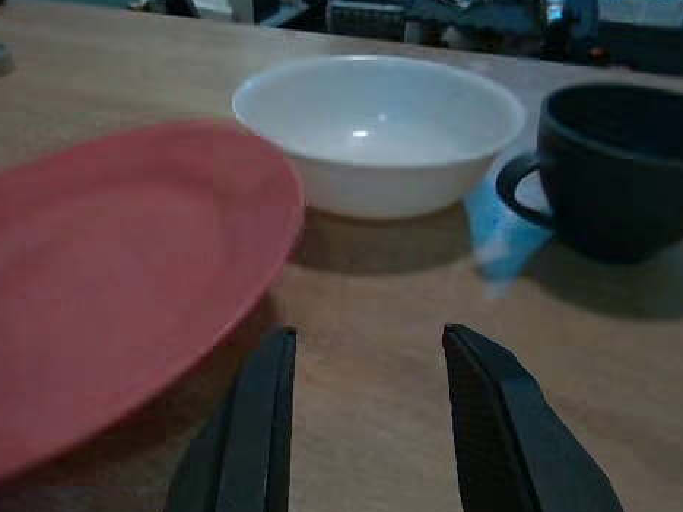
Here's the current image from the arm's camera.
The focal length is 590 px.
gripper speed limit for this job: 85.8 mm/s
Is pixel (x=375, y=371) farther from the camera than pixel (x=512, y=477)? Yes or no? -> yes
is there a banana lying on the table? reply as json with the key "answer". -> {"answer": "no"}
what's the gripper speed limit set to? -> the gripper speed limit is 85.8 mm/s.
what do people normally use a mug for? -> drinking hot drinks
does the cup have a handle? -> yes, the cup has a handle.
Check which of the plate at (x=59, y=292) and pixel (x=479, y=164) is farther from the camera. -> pixel (x=479, y=164)
